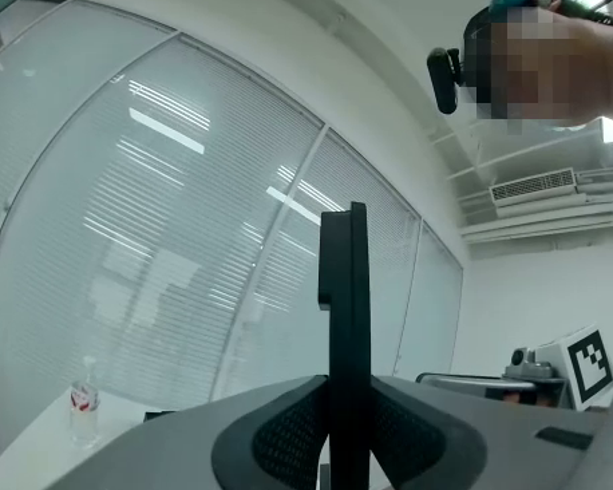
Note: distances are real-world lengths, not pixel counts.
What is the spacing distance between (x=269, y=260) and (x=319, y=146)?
2.445ft

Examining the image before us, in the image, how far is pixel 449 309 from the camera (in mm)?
1615

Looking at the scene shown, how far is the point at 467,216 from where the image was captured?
2.215 meters

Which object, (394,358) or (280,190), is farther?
(394,358)

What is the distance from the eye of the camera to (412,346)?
1.246m

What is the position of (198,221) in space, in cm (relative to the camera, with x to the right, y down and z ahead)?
(-43.5, -10.2, 79.8)

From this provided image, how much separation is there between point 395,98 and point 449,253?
1735 mm

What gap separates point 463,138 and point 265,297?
2433 mm

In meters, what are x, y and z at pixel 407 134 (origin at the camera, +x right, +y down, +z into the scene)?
(0.945, -1.125, 1.755)

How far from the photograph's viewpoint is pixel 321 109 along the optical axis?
1235 mm

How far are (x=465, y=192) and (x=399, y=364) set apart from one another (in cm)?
241.8

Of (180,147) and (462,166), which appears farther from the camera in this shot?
(462,166)

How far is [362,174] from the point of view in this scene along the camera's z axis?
133.2 cm

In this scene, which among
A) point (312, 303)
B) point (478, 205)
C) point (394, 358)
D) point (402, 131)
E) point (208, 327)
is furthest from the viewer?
point (478, 205)

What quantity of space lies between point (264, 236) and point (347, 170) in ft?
2.336

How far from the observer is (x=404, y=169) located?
1589 mm

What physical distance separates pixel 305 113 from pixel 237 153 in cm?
54.0

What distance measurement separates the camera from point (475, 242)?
210.3 centimetres

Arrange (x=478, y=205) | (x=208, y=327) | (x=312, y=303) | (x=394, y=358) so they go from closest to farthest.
(x=208, y=327) → (x=312, y=303) → (x=394, y=358) → (x=478, y=205)

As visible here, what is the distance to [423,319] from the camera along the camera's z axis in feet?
4.478

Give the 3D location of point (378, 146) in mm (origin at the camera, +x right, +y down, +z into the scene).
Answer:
(525, -776, 1451)

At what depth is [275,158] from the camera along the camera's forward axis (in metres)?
1.018

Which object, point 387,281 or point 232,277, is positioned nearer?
point 232,277
